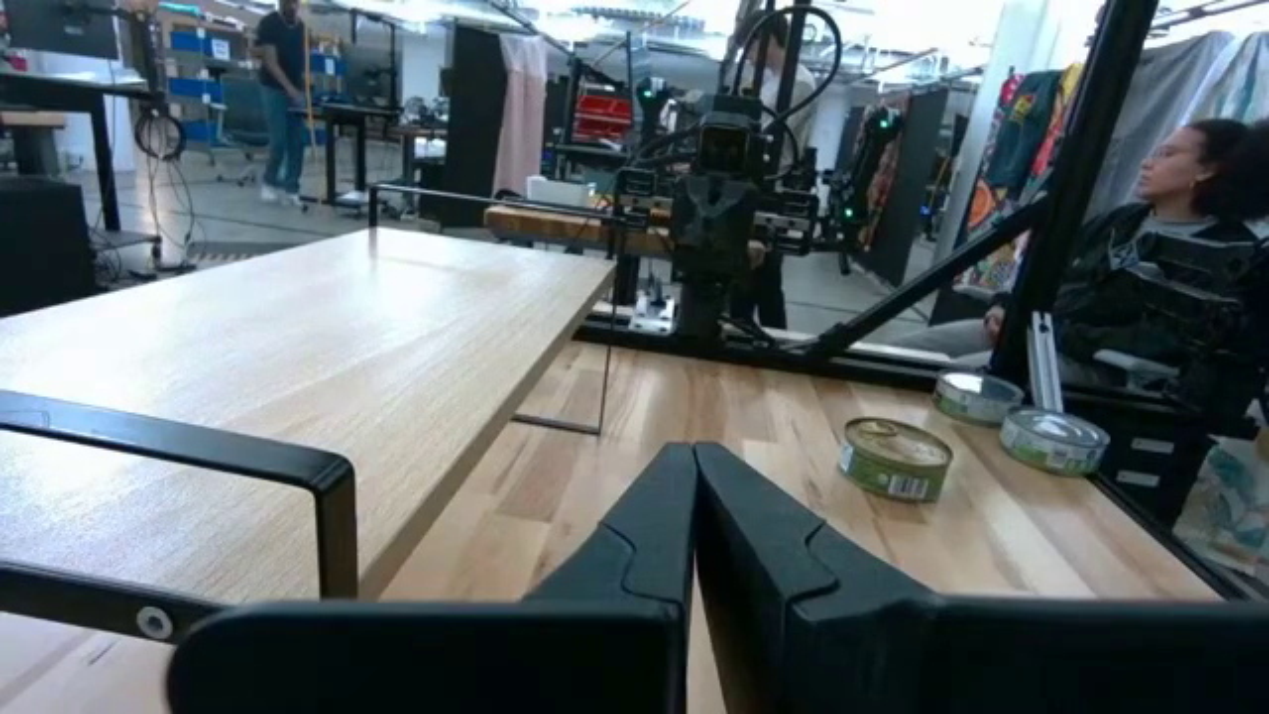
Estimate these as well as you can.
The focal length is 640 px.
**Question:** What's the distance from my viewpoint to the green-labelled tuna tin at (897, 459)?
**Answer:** 494 millimeters

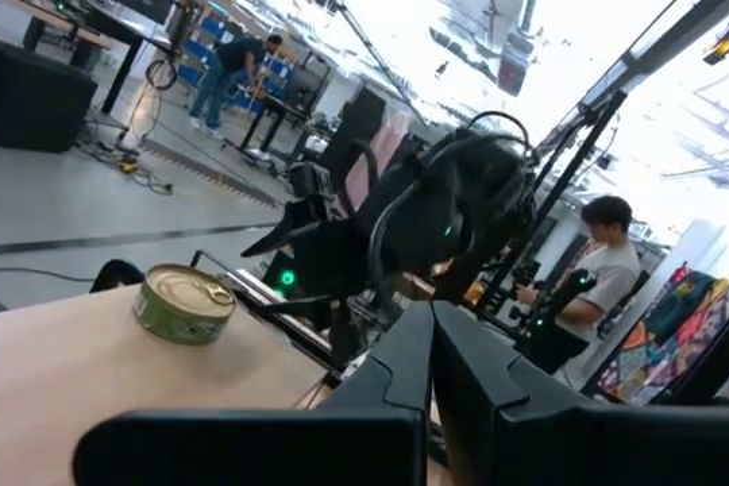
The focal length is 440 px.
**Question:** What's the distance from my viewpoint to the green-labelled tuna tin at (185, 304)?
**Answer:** 392 millimeters

